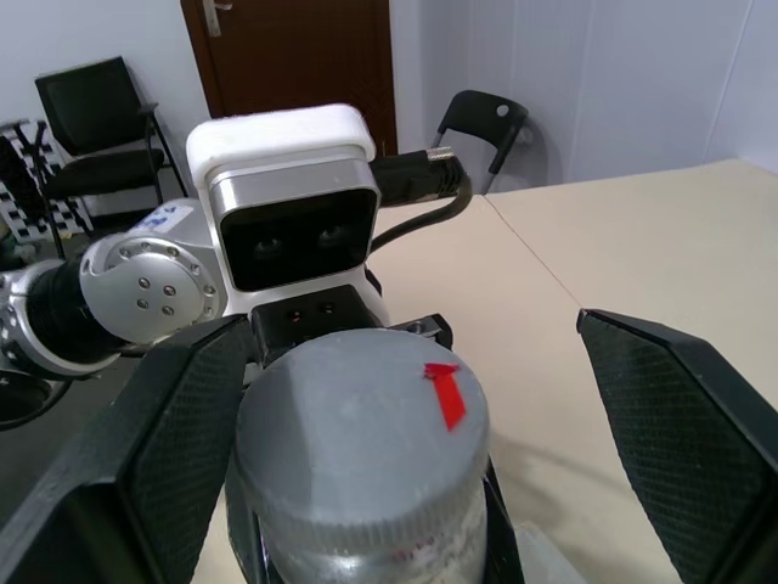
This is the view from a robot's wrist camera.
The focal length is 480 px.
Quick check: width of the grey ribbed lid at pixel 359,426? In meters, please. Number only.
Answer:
0.042
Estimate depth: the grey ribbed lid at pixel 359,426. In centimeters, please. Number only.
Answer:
7.8
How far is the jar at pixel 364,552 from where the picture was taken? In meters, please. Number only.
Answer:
0.068
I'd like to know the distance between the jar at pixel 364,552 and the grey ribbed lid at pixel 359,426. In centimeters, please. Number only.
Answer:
1.8
